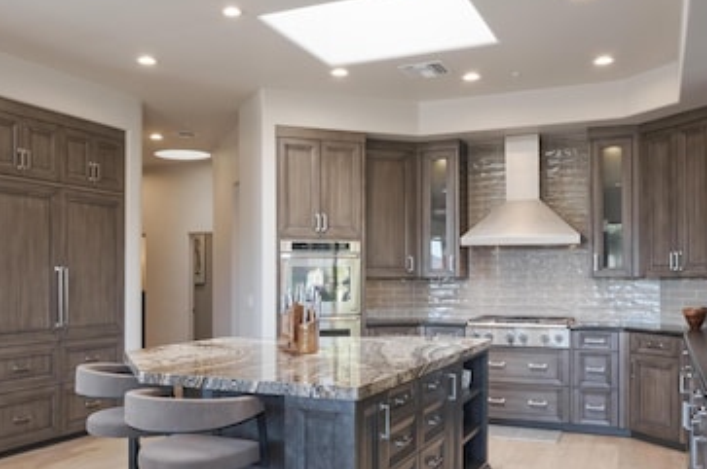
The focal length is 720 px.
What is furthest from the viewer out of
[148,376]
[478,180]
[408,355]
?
[478,180]

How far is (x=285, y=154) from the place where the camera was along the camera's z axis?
6046 millimetres

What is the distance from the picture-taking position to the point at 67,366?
5.31 m

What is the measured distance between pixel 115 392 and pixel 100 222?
9.32 ft

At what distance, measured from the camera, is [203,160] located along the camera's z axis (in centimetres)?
958

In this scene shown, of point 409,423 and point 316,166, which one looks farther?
point 316,166

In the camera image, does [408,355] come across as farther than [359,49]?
No

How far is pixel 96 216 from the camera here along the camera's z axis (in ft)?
18.7

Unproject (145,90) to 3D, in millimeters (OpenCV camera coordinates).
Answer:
(-1740, -1193, 5980)

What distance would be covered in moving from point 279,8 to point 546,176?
11.3 ft

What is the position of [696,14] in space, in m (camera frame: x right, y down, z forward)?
(1.70, -1.08, 3.80)

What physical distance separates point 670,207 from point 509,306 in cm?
169

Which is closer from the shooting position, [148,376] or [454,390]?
[148,376]

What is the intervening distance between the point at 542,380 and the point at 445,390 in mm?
2793

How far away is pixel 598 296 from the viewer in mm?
6662

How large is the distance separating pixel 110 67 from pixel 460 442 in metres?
3.67

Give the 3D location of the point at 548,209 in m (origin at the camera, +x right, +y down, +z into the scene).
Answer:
(1.73, -0.21, 6.58)

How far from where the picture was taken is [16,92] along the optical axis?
5.03 m

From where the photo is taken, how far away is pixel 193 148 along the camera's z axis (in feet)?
28.2

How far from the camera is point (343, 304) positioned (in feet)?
20.3

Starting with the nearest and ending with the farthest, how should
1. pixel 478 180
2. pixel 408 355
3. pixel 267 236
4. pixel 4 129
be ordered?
pixel 408 355
pixel 4 129
pixel 267 236
pixel 478 180

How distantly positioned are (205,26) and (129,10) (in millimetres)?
488

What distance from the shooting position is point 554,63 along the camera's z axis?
5.54m
